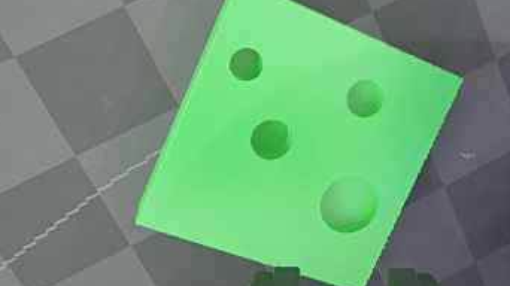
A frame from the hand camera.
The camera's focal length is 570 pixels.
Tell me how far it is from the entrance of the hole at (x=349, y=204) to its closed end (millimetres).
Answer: 4mm
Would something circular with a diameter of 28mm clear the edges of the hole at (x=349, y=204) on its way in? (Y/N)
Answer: N
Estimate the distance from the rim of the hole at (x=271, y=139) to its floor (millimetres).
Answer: 6mm
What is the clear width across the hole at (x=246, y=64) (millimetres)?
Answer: 9mm
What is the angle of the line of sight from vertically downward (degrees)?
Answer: 18°
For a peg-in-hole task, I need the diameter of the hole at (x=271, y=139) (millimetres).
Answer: 11mm
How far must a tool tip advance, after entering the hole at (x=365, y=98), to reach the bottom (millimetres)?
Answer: 5mm
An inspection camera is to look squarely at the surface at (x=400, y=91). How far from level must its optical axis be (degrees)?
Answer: 90°
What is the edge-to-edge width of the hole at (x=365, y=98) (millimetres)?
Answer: 11mm
